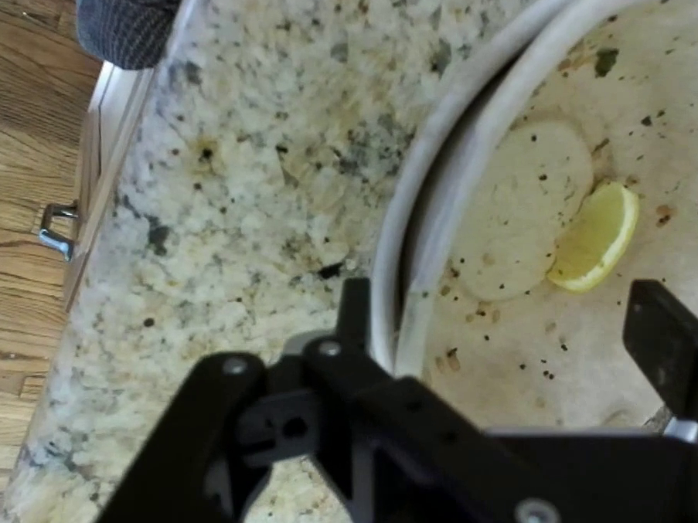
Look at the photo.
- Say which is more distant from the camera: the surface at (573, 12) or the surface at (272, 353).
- the surface at (272, 353)
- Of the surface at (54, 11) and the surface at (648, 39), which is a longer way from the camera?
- the surface at (54, 11)
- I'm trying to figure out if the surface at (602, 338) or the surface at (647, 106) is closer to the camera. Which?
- the surface at (647, 106)
